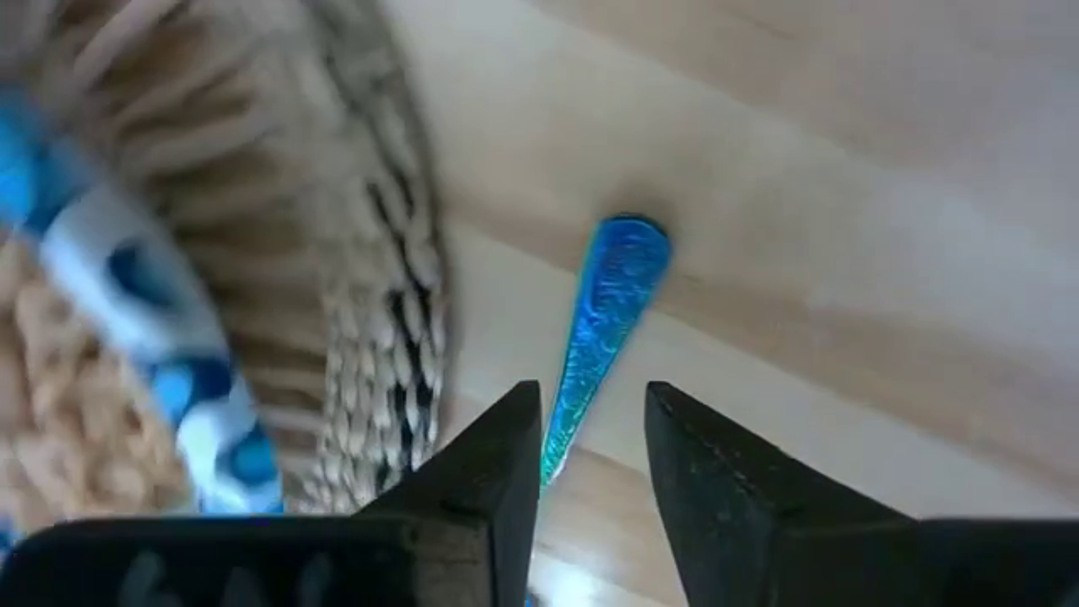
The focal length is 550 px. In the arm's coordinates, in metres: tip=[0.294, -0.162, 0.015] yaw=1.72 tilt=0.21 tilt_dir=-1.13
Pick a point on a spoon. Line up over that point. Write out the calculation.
Spoon: pixel (594, 338)
Spot straight below the gripper: (604, 361)
Gap right in the picture ≈ -0.003 m
Gap up in the picture ≈ 0.006 m
Picture right, in the arm's axes = (cos(yaw), sin(yaw)) = (cos(1.72), sin(1.72)) = (-0.149, 0.989)
Picture up, in the arm's axes = (-sin(yaw), cos(yaw)) = (-0.989, -0.149)
Move = gap right × picture right + gap up × picture up = -0.003 × (-0.149, 0.989) + 0.006 × (-0.989, -0.149) = (-0.005, -0.004) m
Target = tip + move = (0.294, -0.162) + (-0.005, -0.004) = (0.289, -0.166) m
Length of the move = √((-0.005)² + (-0.004)²) = 0.006 m
Already lined up (within 0.02 m)? 0.006 < 0.02, so yes
